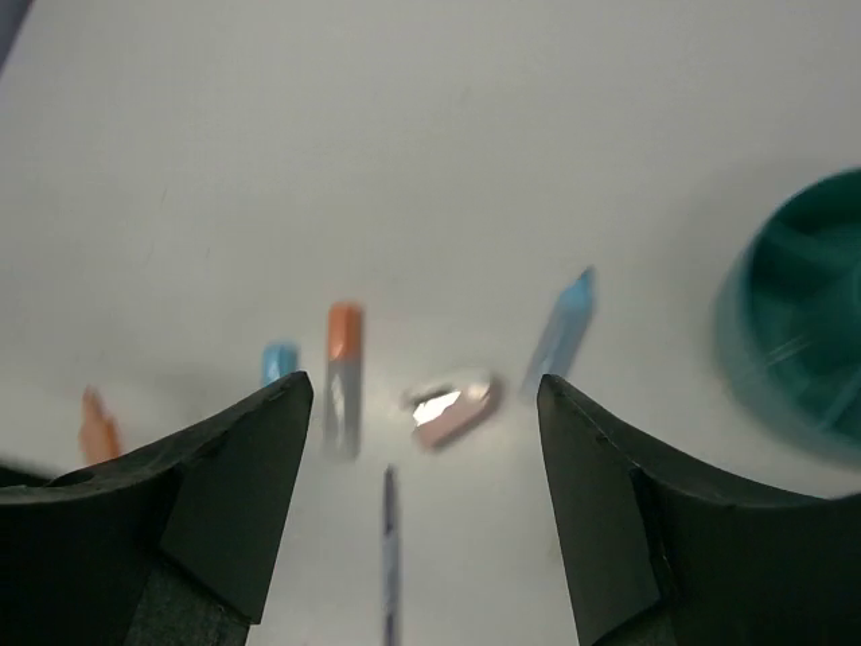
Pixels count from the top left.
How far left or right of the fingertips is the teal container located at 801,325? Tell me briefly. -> I'd say 7.9 inches to the right.
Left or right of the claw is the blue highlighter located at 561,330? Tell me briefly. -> I'd say right.
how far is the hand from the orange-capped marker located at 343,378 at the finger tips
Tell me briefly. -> Distance is 10.1 inches.
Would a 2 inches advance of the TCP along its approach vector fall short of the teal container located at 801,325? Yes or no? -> yes
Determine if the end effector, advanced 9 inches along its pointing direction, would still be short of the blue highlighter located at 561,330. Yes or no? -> no
